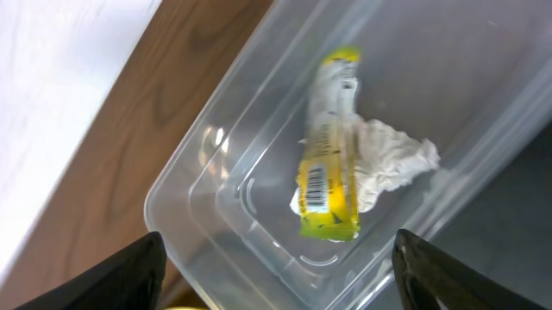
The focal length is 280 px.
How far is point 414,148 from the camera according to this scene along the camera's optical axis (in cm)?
19.5

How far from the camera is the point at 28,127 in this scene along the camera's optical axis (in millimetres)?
301

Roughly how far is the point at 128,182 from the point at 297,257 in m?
0.217

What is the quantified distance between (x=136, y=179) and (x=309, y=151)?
22.3 cm

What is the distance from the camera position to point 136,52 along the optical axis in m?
0.338

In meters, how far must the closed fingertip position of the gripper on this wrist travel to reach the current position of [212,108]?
0.108

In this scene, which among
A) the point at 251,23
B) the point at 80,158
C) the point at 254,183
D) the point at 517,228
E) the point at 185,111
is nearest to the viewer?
the point at 517,228

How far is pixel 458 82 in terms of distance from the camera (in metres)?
0.207

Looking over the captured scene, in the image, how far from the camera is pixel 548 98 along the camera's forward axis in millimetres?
184

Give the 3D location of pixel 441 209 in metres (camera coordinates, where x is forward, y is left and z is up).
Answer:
(0.204, -0.123, -0.041)

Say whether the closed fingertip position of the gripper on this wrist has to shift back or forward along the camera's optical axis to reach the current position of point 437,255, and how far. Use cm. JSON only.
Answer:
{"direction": "back", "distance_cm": 2.1}

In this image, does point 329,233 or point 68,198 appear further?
point 68,198

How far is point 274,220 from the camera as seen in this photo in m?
0.246

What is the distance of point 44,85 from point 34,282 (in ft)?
0.888

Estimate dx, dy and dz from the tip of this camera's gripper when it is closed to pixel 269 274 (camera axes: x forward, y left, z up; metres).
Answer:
(0.145, 0.003, -0.069)

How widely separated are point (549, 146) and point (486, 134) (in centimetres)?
3.7

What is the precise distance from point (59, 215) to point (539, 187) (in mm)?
497

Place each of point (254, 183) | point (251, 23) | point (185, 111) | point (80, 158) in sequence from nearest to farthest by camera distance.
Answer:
point (254, 183) → point (251, 23) → point (185, 111) → point (80, 158)

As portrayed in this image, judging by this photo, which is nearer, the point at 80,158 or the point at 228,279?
the point at 228,279

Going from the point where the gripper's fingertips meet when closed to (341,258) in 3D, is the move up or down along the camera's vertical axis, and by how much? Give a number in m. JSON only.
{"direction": "down", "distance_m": 0.050}

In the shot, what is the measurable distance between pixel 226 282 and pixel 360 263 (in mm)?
105

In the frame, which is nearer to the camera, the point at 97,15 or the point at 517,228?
the point at 517,228

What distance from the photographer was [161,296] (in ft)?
0.944

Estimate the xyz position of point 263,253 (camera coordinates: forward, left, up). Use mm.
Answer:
(245, 9, -88)

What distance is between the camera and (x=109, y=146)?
0.342m

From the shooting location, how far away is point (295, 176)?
0.246 metres

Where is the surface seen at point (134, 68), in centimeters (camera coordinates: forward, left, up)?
(33.8, 16.9, 10.4)
